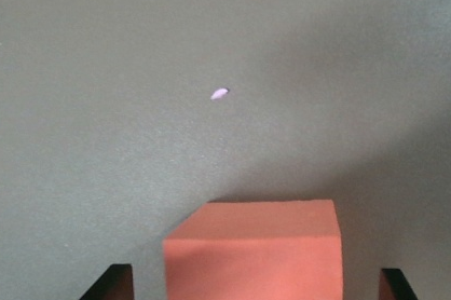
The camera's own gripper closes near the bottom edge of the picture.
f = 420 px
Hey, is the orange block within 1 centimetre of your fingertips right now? No
